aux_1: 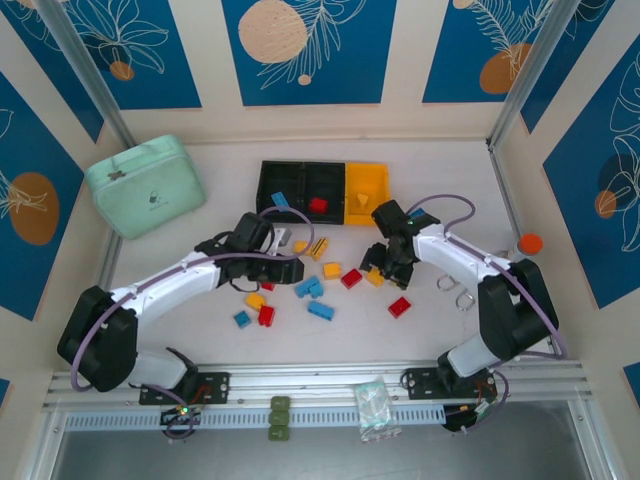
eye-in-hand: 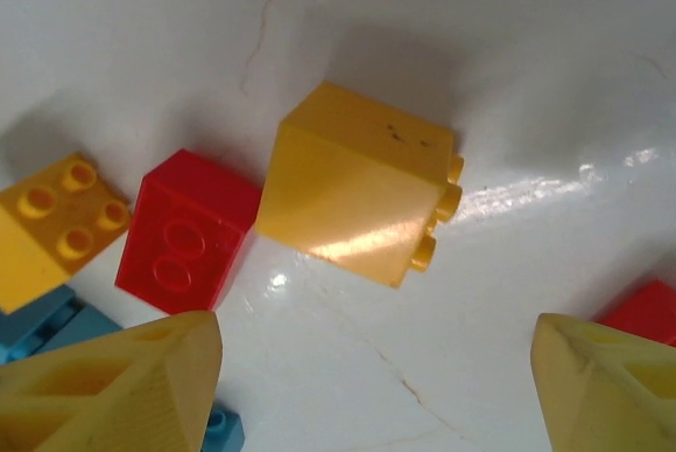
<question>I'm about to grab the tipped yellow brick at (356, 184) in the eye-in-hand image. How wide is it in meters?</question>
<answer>0.042 m</answer>
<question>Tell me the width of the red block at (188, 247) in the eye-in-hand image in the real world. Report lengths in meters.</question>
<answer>0.032 m</answer>
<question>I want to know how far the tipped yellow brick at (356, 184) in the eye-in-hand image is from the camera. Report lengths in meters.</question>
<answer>0.100 m</answer>
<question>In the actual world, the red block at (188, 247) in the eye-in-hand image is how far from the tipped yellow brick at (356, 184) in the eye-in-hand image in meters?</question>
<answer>0.063 m</answer>
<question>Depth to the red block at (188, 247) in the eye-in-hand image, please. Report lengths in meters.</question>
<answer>0.133 m</answer>
